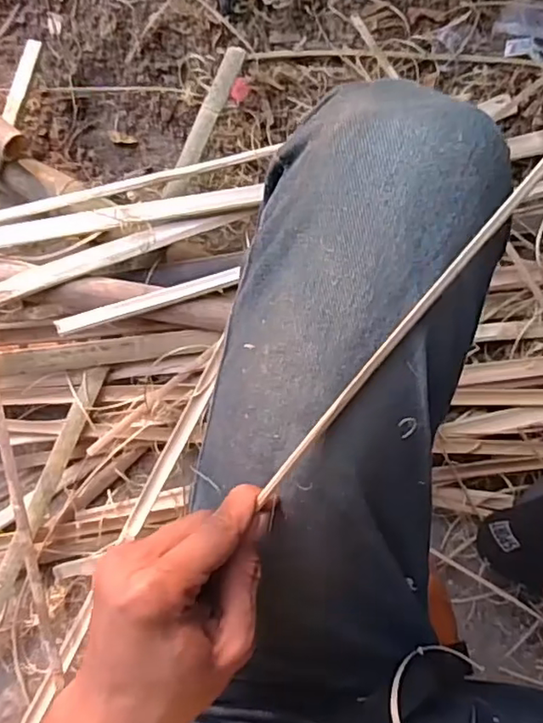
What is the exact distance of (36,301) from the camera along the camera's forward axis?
2.398ft

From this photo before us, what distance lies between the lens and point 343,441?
30.0 centimetres

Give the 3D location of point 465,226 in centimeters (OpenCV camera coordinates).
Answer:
(9.0, -6.3, 27.3)

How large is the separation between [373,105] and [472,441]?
0.559m

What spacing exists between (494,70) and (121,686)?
0.795 meters

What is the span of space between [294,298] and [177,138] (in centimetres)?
63.2

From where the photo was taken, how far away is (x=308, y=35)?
79.7cm

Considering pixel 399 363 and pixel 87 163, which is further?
pixel 87 163

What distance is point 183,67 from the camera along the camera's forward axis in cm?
82.5

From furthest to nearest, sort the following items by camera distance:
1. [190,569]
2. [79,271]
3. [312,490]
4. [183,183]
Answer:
[183,183]
[79,271]
[312,490]
[190,569]

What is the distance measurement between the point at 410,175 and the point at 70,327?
1.725ft

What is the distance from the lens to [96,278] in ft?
2.319

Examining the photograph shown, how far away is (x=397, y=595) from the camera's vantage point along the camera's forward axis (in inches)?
15.22

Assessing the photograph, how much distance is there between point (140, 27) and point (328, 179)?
2.320 ft

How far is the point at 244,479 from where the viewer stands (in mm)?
322

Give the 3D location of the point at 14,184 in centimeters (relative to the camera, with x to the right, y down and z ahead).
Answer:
(-33.3, -23.0, 77.5)

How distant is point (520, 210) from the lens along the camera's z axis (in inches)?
29.00

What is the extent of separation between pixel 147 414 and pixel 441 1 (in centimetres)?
65.6

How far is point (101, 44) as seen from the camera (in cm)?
84.1

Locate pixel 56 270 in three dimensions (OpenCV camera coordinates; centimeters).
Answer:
(-25.1, -10.6, 69.5)

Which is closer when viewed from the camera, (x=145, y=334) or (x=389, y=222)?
(x=389, y=222)

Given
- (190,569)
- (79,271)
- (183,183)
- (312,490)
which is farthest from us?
(183,183)

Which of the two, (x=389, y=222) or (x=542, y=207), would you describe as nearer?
(x=389, y=222)
